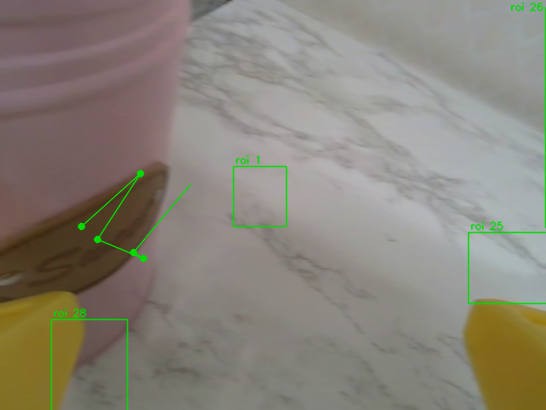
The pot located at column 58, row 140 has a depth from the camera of 2.7 inches.
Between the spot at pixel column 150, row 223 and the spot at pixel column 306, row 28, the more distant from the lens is the spot at pixel column 306, row 28.
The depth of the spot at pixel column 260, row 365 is 7.2 inches.
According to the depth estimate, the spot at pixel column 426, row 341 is 8.5 inches from the camera.
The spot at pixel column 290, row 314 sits 8.0 inches from the camera.
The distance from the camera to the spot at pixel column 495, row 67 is 17.4 inches.
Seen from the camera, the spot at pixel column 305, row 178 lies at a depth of 10.8 inches.
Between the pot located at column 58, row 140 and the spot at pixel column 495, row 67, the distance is 19.7 inches.
